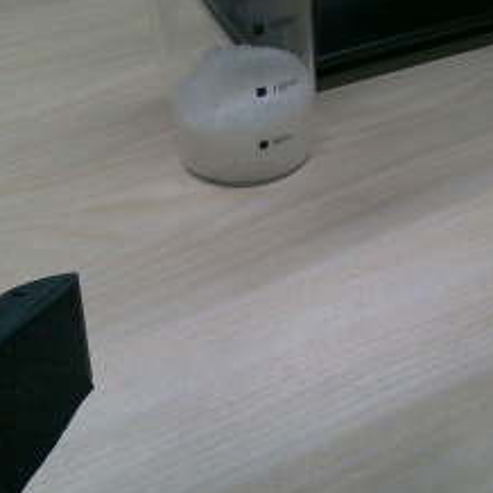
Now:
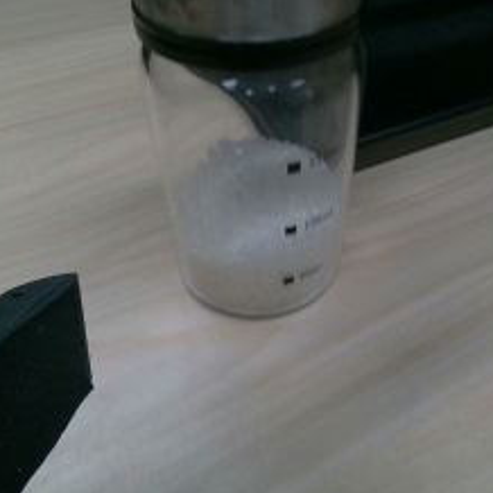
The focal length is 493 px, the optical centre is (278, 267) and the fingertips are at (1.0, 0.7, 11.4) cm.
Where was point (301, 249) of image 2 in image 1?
[273, 114]
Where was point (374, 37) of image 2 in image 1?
out of view
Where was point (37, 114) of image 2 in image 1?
[62, 52]
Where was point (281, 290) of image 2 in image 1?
[258, 156]
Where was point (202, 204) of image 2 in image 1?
[196, 88]
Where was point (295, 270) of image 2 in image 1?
[268, 135]
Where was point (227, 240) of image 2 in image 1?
[214, 111]
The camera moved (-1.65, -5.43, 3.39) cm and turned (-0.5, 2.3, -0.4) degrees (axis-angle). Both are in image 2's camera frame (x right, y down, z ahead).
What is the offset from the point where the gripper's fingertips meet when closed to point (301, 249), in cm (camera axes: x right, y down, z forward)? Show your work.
Same point in image 1: (273, 114)
Lens distortion: small
With the camera's turn undone = (273, 114) rotated by (0.5, -2.3, 0.4) degrees = (254, 109)
Shift in y = 109 - 249 = -140 px
Pixels from centre = 109 - 267 = -158 px
Depth = (focal length * move down - pixels from centre * move ahead) / shift = (493 * (-5.43) - (-158) * 3.39) / (-140) = (-2676.99 - (-535.62)) / (-140) = -2141.37 / (-140) = 15.3 cm
Right of the camera = (x - centre x) * depth / focal length = (301 - 278) * 15.3 / 493 = 0.7 cm
Down from the camera = (y - centre y) * depth / focal length = (249 - 267) * 15.3 / 493 = -0.6 cm
Offset = (right, down, depth) - fingertips = (0.7, -0.6, 15.3) - (1.0, 0.7, 11.4) = (-0.3, -1.3, 3.9) cm
Between the fingers? no
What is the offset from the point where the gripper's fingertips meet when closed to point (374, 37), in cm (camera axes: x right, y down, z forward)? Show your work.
Same point in image 1: out of view, so can't triangulate
Depth ~ 30.0 cm
Right of the camera = (x - centre x) * depth / focal length = (374 - 278) * 30.0 / 493 = 5.8 cm
Down from the camera = (y - centre y) * depth / focal length = (37 - 267) * 30.0 / 493 = -14.0 cm
Offset = (right, down, depth) - fingertips = (5.8, -14.0, 30.0) - (1.0, 0.7, 11.4) = (4.8, -14.7, 18.6) cm
Between the fingers? no
